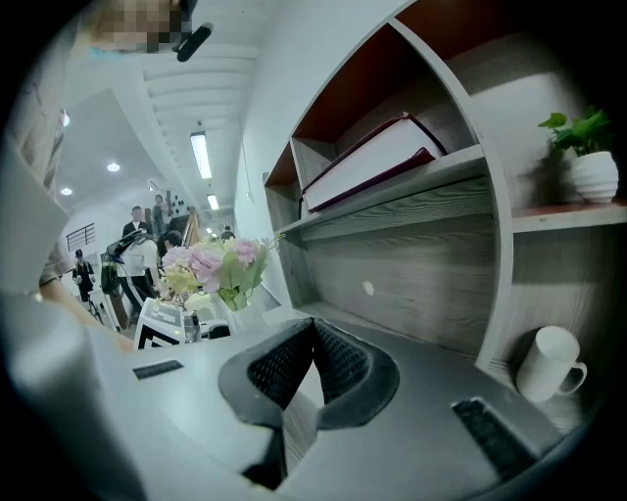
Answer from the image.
depth of the ceiling strip lamps seen at (198, 156)
(1) 9460 millimeters
(2) 5171 millimeters
(3) 2826 millimeters
(4) 1545 millimeters
Answer:
(4)
What's the camera depth reading for pixel (359, 313)?
(1) 1157 millimeters
(2) 452 millimeters
(3) 723 millimeters
(4) 282 millimeters
Answer:
(2)
Need depth of pixel (289, 116) from the camera.
(1) 1238 millimeters
(2) 567 millimeters
Answer:
(2)
Please estimate how far pixel (311, 134) lies from the ceiling strip lamps seen at (198, 156).
(1) 9120 millimeters
(2) 4526 millimeters
(3) 2246 millimeters
(4) 1114 millimeters
Answer:
(3)
How far away from the viewer does pixel (379, 278) sit?
(1) 759 millimeters
(2) 522 millimeters
(3) 1102 millimeters
(4) 360 millimeters
Answer:
(4)
What is the distance between pixel (359, 313) and pixel (289, 116), measured point to point?
(1) 895 millimeters
(2) 410 millimeters
(3) 1952 millimeters
(4) 188 millimeters
Answer:
(1)
From where the camera stands, is pixel (311, 134) or pixel (354, 268) closer?
(1) pixel (354, 268)
(2) pixel (311, 134)
Answer:
(2)
Camera-to-pixel (370, 189) range?
(1) 469 millimeters
(2) 289 millimeters
(3) 178 millimeters
(4) 110 millimeters
Answer:
(3)
